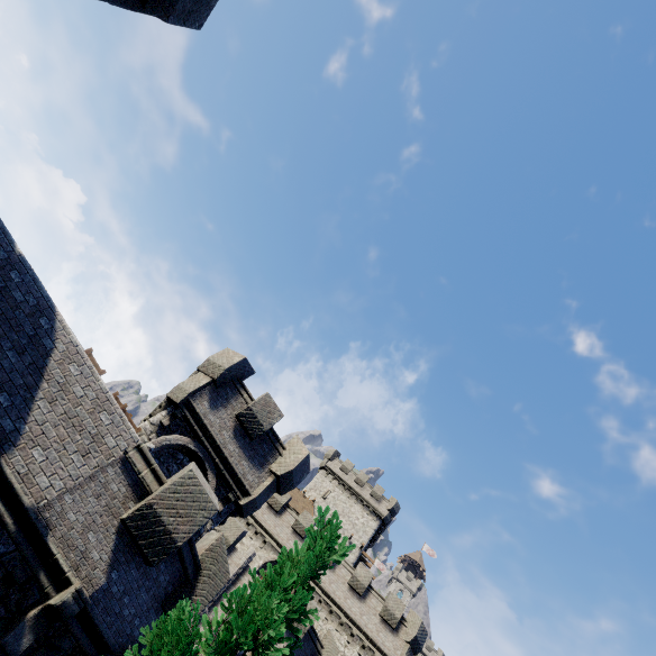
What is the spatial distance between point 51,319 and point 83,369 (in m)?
1.59

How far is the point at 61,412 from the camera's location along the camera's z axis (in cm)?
867

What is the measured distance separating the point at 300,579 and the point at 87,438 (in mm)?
6237

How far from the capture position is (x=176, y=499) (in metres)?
8.88

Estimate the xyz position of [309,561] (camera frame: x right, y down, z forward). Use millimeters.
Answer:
(-348, 4118, 6366)

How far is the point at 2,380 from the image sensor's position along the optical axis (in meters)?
8.25

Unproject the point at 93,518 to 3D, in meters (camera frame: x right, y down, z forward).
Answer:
(-5.51, 4.47, 8.28)

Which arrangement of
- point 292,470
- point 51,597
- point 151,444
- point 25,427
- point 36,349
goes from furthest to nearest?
1. point 292,470
2. point 151,444
3. point 36,349
4. point 25,427
5. point 51,597

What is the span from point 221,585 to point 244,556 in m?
16.1

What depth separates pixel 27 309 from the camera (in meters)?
9.11

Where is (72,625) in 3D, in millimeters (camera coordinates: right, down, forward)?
(-5615, 6509, 7745)

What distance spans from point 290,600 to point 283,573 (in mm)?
429

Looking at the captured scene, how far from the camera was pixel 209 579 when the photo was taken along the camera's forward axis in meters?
10.7

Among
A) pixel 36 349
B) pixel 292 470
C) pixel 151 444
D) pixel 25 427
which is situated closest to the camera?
pixel 25 427

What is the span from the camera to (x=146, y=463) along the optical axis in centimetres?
940

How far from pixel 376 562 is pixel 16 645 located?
270 ft

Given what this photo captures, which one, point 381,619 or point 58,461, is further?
point 381,619

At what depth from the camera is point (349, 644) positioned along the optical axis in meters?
26.0

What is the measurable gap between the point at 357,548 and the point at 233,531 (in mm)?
23434

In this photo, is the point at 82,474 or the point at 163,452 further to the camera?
the point at 163,452

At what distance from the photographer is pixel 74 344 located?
372 inches

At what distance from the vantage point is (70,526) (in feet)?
26.2
